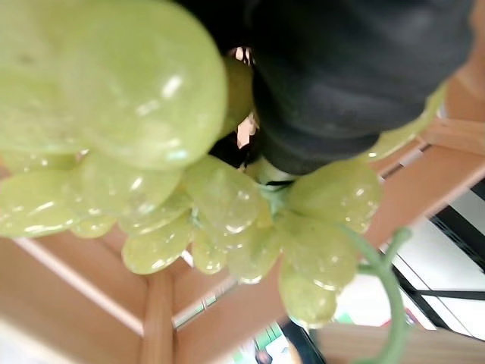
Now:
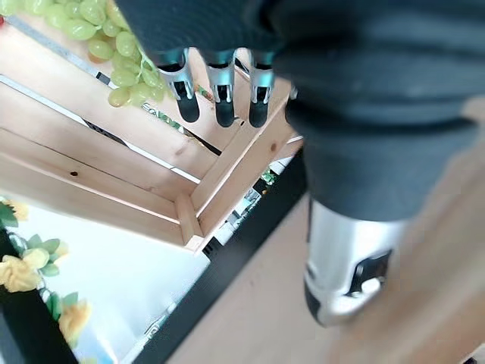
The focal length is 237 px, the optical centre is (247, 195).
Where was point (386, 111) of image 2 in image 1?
moved
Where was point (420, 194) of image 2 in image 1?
moved
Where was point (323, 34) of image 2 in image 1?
on the gripper
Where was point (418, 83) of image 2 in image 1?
moved
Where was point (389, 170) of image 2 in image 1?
moved
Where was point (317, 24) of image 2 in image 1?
on the gripper
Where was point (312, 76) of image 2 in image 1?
on the gripper
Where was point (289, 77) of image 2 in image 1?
on the gripper
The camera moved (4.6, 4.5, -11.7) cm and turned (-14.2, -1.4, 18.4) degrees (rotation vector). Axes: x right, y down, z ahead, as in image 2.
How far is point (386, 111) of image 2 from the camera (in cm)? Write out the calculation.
In image 1: it moved, so can't triangulate
Estimated depth ≈ 4.9 cm
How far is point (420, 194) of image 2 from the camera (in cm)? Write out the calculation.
In image 1: it moved, so can't triangulate
Estimated depth ≈ 6.2 cm
